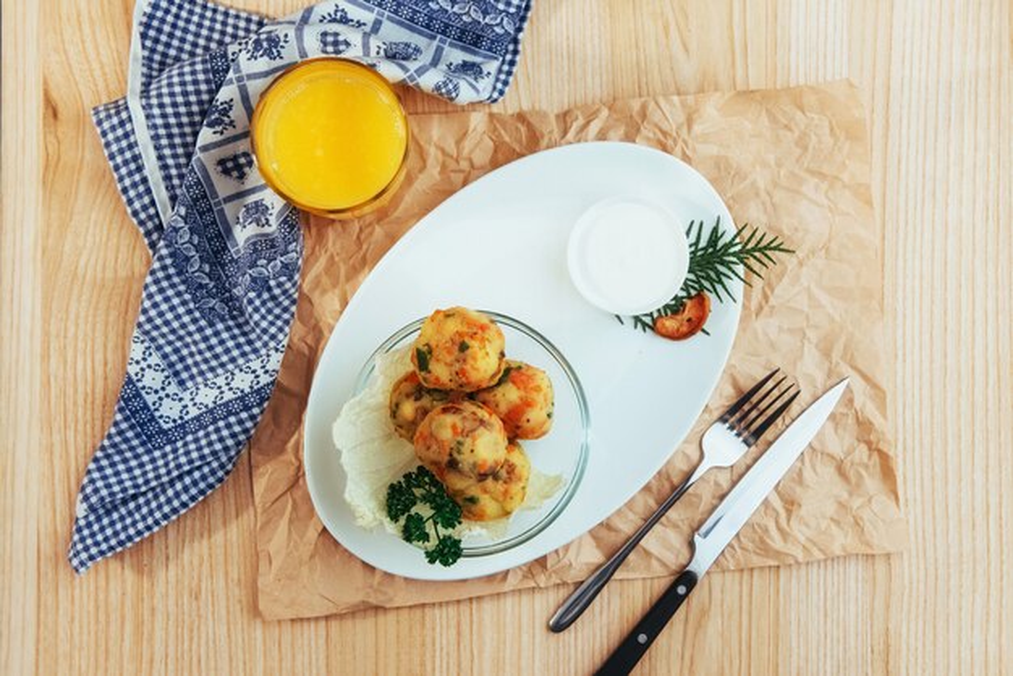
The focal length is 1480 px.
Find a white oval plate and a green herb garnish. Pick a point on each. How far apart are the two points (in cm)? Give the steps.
White oval plate: at (541, 295), depth: about 83.6 cm
Green herb garnish: at (719, 266), depth: about 82.8 cm
Gap in the image plane: about 10.1 cm
Depth gap = 83.6 - 82.8 = 0.8 cm
Total distance = sqrt(gap in the image plane^2 + depth gap^2) = sqrt(10.1^2 + 0.8^2) = 10.1 cm
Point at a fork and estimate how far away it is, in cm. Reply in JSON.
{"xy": [714, 456], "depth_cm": 84.7}
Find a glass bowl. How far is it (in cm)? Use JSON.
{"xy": [541, 450], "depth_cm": 82.3}
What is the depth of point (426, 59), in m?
0.848
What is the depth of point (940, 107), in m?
0.879
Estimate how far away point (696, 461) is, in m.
0.851
